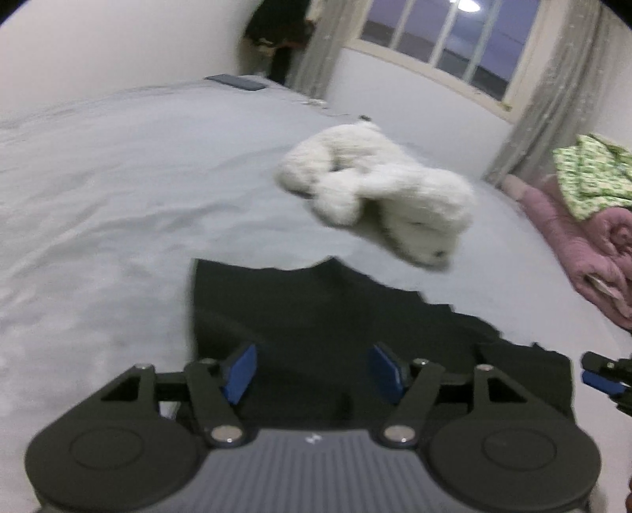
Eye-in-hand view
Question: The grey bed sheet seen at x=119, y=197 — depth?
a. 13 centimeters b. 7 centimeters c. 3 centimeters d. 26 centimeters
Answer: d.

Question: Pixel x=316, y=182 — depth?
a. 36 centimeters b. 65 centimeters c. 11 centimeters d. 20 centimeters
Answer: a.

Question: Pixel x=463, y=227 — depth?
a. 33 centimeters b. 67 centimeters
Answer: a.

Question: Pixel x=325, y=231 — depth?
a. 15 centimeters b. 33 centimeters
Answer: b.

